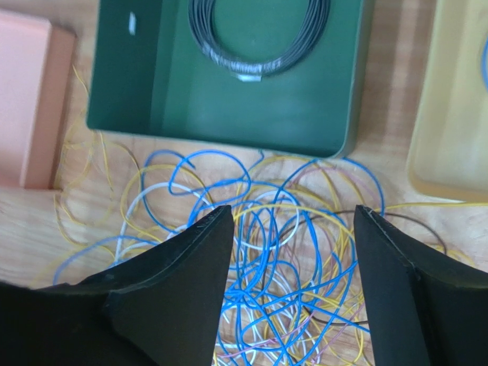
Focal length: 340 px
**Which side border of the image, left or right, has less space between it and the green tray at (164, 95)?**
left

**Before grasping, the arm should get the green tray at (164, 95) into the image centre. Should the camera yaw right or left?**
left

